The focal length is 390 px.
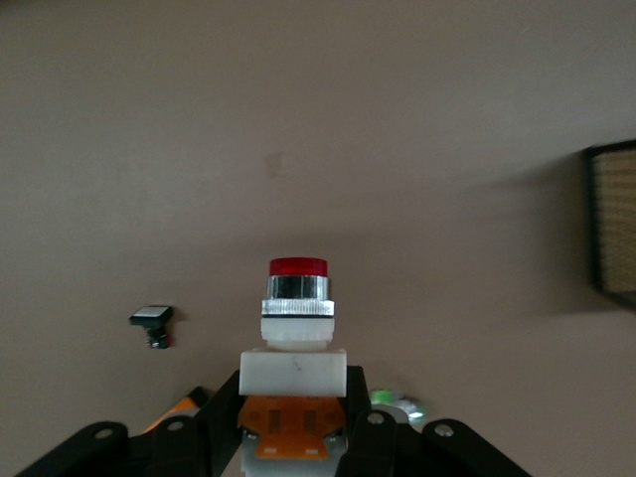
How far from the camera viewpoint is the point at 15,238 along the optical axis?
1.965 ft

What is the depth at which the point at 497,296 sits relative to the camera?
0.456 meters

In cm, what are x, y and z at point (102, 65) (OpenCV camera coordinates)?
(-29.4, -24.0, 51.5)

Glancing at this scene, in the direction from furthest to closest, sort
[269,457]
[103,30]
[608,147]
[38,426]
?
1. [38,426]
2. [103,30]
3. [608,147]
4. [269,457]

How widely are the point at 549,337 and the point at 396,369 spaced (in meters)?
0.186

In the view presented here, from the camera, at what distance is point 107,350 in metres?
0.598

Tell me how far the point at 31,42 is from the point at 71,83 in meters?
0.081

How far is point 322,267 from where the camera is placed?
16.1 centimetres

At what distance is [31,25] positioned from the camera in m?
0.528

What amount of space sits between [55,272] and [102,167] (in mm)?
193

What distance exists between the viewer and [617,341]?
43.5 cm

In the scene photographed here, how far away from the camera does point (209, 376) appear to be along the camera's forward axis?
0.565 metres

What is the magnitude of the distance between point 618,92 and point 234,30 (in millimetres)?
433

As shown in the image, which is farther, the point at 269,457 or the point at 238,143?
the point at 238,143

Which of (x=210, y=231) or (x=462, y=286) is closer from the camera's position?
(x=462, y=286)

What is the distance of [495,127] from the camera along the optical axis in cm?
42.5

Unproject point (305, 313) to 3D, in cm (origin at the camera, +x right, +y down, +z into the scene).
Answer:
(-0.6, 2.7, 14.6)

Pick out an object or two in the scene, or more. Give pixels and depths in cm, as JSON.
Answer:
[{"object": "red button", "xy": [295, 338], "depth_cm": 14.5}]
